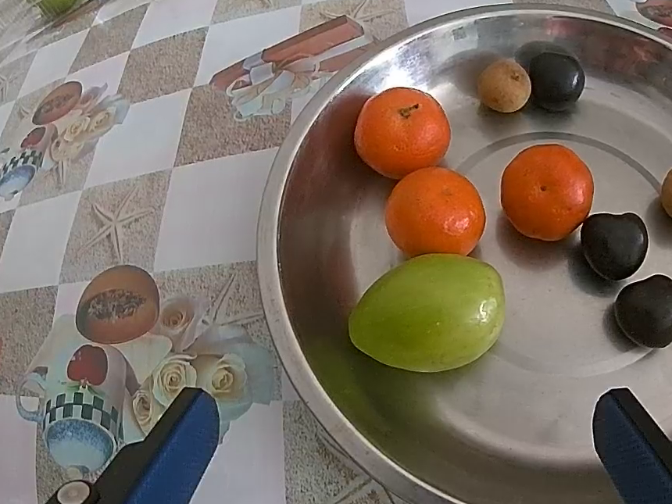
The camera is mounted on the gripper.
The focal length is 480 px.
Q: Before I do anything, I need to know how wide the green fruit seen at (433,313) is.
A: Something like 0.050 m.
Q: The green fruit seen at (433,313) — depth?
A: Approximately 0.149 m.
